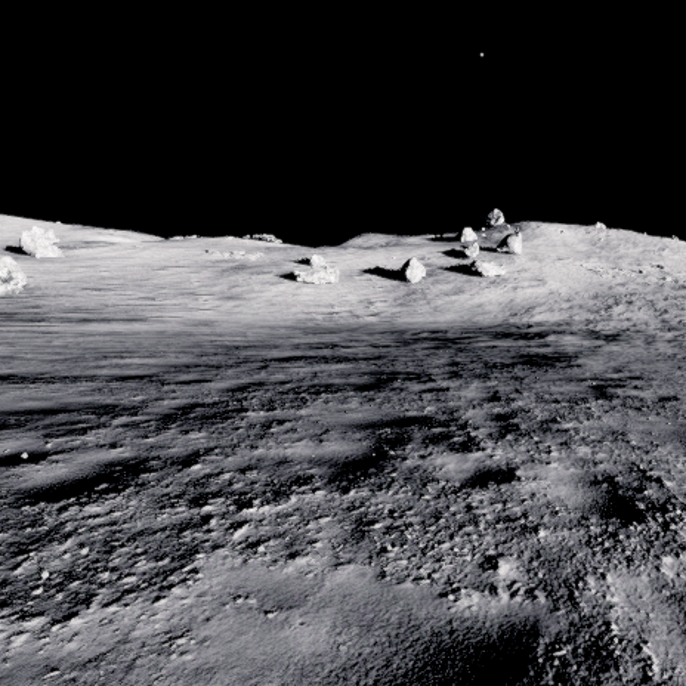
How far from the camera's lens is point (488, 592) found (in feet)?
7.64

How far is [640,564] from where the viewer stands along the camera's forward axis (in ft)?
8.43

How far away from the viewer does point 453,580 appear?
244 centimetres

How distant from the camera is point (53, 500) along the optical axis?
3.44 meters

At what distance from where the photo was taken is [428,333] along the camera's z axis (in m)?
22.2

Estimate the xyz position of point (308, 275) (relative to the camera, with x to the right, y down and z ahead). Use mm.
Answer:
(-2732, -5503, 40458)

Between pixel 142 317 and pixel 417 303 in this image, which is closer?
pixel 142 317

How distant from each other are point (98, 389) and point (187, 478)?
433 centimetres

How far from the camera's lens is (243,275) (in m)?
41.7

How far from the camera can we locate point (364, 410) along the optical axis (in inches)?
253

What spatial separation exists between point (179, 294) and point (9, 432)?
3090 cm

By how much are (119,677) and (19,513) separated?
73.9 inches

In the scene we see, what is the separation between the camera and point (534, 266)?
4971 centimetres

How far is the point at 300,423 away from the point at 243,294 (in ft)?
106

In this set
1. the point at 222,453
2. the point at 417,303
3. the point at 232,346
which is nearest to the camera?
the point at 222,453

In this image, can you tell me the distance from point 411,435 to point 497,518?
2.09 meters

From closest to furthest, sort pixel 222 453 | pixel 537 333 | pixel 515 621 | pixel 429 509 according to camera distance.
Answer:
pixel 515 621, pixel 429 509, pixel 222 453, pixel 537 333

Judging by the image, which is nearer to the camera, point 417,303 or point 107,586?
point 107,586

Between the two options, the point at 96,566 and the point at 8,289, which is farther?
the point at 8,289

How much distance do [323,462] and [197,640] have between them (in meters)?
2.34

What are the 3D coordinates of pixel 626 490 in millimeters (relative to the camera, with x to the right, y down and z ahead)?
(2379, 1236, 3681)

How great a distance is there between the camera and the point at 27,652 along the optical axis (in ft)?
6.48

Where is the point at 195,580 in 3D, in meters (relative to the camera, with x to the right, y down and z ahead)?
(-0.76, 1.24, 2.47)
